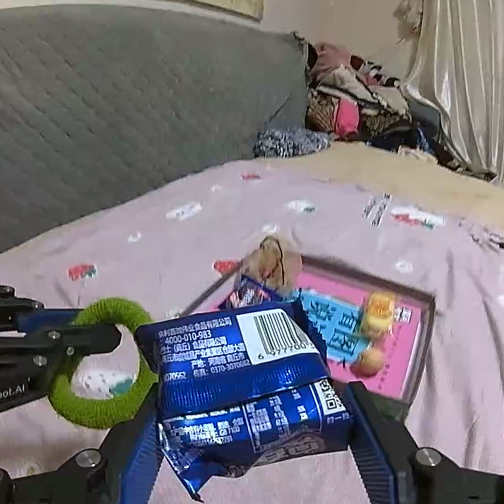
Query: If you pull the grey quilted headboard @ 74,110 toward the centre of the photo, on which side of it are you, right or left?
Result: right
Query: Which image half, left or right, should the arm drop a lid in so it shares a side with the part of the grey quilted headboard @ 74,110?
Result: left
